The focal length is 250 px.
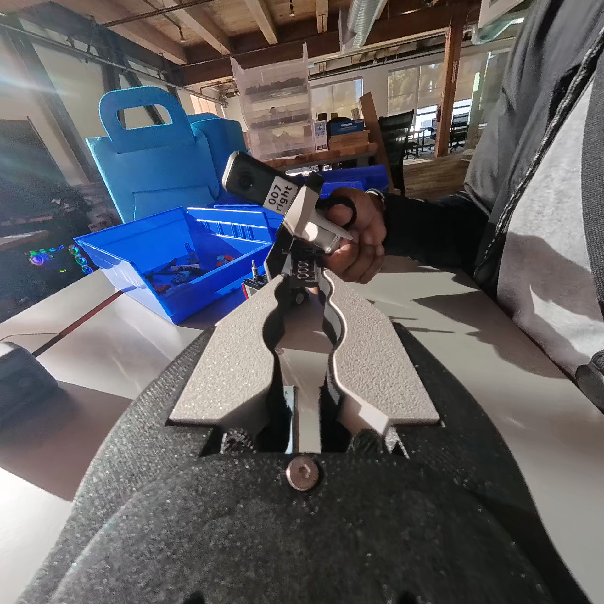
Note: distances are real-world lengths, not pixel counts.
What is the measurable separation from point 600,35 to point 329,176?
64.4cm

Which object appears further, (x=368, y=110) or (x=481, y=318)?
(x=368, y=110)

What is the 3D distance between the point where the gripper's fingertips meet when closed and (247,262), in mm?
265

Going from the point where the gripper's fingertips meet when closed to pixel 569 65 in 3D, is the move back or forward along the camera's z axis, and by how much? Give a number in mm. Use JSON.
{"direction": "forward", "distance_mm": 51}

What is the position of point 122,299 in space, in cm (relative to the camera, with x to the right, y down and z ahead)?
(-31.8, -0.4, 44.9)

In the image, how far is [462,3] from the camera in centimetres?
446.9

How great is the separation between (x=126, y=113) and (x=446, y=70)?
6.106 m

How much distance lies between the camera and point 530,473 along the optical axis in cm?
15.6

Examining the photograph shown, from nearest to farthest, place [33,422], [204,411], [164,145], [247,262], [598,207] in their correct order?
1. [204,411]
2. [598,207]
3. [33,422]
4. [247,262]
5. [164,145]

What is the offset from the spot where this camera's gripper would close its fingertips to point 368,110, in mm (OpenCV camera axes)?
(418, -1190, 1447)

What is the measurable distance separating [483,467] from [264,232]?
41.8 cm

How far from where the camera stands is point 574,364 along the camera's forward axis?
0.204 metres

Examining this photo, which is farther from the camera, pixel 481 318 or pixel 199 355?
pixel 481 318

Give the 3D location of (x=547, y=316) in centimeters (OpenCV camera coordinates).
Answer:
(21.8, 1.3, 22.6)

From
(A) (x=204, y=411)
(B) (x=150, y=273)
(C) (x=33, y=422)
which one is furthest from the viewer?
(B) (x=150, y=273)

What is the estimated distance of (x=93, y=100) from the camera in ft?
14.406

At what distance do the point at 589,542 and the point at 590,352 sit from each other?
12.6 cm

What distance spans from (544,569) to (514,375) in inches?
8.80

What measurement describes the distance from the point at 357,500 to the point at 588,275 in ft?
0.817

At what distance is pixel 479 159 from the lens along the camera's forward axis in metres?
0.340

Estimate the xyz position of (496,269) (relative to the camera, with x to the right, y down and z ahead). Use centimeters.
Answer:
(23.5, -3.9, 30.6)

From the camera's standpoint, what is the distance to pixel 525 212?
0.241 metres

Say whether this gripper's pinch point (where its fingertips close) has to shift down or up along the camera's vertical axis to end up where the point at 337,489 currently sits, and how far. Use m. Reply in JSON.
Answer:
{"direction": "down", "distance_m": 0.052}

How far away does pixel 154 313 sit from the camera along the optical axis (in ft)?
1.287

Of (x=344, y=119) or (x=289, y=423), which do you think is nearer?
(x=289, y=423)

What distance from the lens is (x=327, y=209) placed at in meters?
0.232

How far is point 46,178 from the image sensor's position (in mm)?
3491
